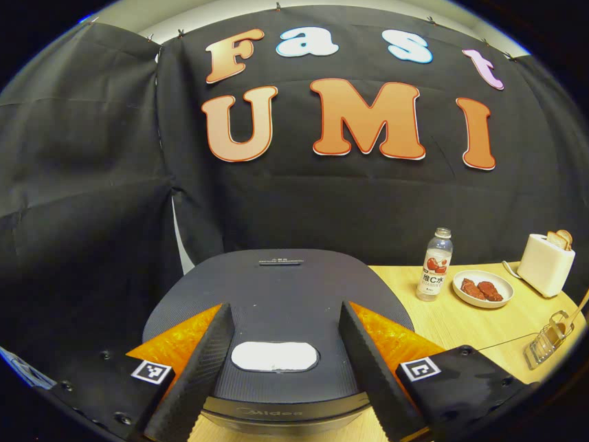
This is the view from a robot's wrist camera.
Estimate the distance that separates the rice cooker seen at (280, 286) and the spot at (392, 370). (Unit: cm) Answer in JSON.
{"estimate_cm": 14.5}
Estimate the distance that separates the spot at (123, 98) and the spot at (230, 333). (Unit: cm) Answer in JSON.
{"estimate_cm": 103.4}
Estimate the distance that separates the spot at (139, 98) and the spot at (197, 147). (Unit: cm) Answer in JSON.
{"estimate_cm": 42.2}
Estimate the distance that separates the spot at (115, 130) and the spot at (319, 365). (Unit: cm) Answer in JSON.
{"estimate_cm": 96.3}
Camera-to-rice cooker seen at (280, 286) range? (Unit: cm) Answer in JSON.
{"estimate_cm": 20.1}
